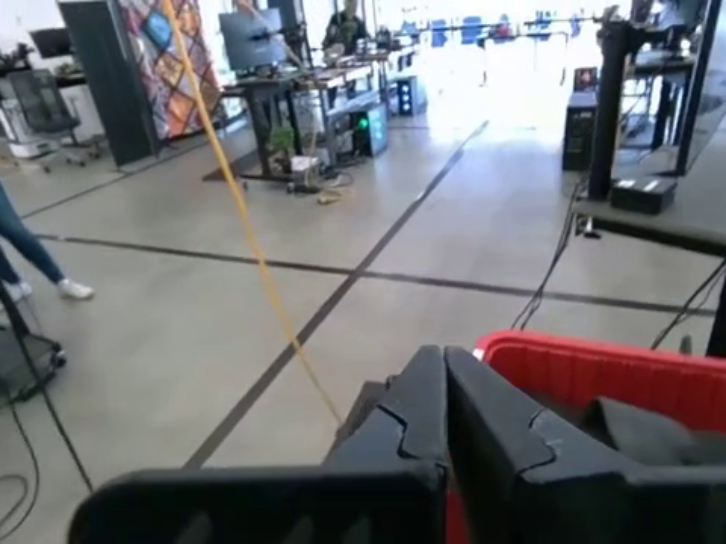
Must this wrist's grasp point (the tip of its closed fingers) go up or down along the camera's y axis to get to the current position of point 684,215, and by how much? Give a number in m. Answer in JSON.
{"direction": "up", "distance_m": 0.150}

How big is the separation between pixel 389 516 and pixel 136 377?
109.25 inches

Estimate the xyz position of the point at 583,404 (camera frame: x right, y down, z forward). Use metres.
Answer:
(0.296, 0.178, 0.635)

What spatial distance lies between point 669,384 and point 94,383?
2619mm

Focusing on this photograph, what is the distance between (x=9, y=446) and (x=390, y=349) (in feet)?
5.625

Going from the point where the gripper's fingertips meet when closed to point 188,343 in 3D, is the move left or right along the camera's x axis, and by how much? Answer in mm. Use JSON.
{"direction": "left", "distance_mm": 959}

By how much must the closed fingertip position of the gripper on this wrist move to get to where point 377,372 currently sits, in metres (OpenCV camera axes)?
(0.054, 0.459, 2.220)

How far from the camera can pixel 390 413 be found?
0.236 feet

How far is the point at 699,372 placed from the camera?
0.559 m

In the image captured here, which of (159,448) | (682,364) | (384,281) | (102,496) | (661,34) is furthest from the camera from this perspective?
(384,281)

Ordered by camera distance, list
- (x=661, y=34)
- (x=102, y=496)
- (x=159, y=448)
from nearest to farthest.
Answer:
(x=102, y=496), (x=661, y=34), (x=159, y=448)

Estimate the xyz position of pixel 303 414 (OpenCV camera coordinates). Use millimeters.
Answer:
(-253, 615, 2121)

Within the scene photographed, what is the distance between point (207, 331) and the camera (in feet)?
9.180

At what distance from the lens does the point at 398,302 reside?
2819 mm

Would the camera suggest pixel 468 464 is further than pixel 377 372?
No

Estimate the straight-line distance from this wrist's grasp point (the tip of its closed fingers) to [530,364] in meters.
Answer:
0.592

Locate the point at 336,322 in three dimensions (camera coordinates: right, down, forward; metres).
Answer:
(-0.142, 0.282, 2.733)

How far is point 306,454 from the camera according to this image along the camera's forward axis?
1.925m

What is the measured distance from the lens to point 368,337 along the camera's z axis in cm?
256.7

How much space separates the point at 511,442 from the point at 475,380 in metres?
0.021

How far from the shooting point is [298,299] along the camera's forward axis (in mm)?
2987

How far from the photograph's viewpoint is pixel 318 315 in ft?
9.227

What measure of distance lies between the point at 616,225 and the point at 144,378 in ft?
7.429

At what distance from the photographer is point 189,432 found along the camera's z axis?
211.8cm

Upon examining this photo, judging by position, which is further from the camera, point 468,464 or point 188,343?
point 188,343
